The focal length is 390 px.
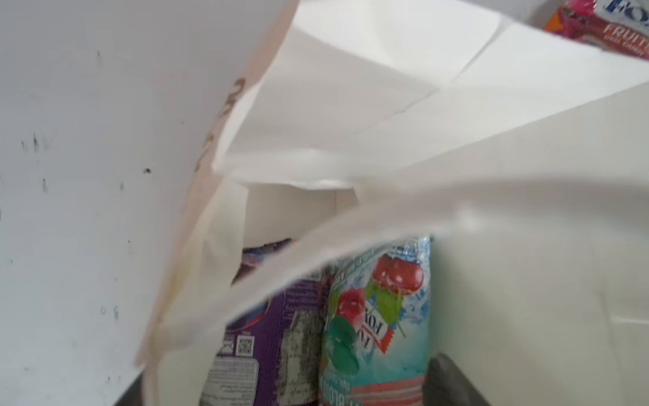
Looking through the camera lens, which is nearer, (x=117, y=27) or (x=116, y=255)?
(x=116, y=255)

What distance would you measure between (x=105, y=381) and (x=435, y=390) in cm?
30.5

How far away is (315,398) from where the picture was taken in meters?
0.291

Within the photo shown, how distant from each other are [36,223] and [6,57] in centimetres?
14.7

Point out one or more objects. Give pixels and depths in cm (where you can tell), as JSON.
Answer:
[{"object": "purple packet", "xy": [268, 366], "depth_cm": 28.2}, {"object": "teal packet", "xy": [378, 385]}]

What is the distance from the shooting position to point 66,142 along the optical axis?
32.8 cm

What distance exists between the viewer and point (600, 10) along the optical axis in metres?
0.395

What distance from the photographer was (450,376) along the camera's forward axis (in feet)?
0.299

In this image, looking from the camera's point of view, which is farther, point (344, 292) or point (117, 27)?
point (117, 27)

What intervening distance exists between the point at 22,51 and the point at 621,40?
0.561m

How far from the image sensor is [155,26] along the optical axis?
0.351 metres

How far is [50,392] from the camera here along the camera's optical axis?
30.7 cm

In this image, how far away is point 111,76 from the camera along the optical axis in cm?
34.0

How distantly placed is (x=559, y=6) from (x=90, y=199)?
1.633 feet

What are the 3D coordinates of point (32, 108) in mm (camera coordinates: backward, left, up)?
(-326, 259, 78)

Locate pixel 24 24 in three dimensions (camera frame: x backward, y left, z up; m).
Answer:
(-0.333, 0.279, 0.154)

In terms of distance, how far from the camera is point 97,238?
324 millimetres

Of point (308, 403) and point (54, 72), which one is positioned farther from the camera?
point (54, 72)
